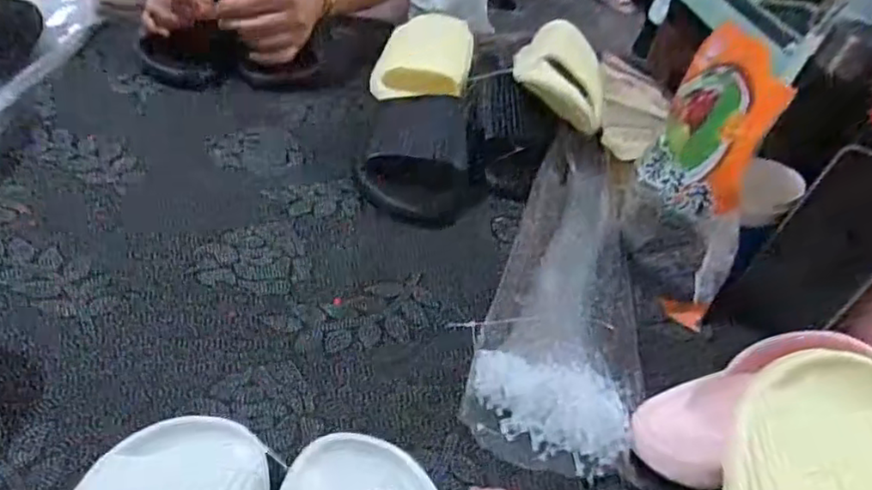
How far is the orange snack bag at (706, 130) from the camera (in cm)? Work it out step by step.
Edges: (762, 36), (674, 206)
Physical span across the line of sight ≈ 15.6 cm
Apparent span = √((762 - 674)² + (206 - 36)²) = 191 px
Focal length ≈ 650 px
Depth = focal length × physical span / apparent span = 650 × 15.6 / 191 = 53.1 cm
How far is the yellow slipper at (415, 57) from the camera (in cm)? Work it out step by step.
Edges: (375, 62), (471, 62)
Physical span across the line of sight ≈ 11.1 cm
Apparent span = 471 - 375 = 96 px
Depth = focal length × physical span / apparent span = 650 × 11.1 / 96 = 75.2 cm
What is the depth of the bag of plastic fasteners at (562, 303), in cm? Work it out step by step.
Edges: (588, 135), (541, 471)
Physical span across the line of sight ≈ 29.4 cm
Apparent span = √((588 - 541)² + (471 - 135)²) = 339 px
Depth = focal length × physical span / apparent span = 650 × 29.4 / 339 = 56.4 cm
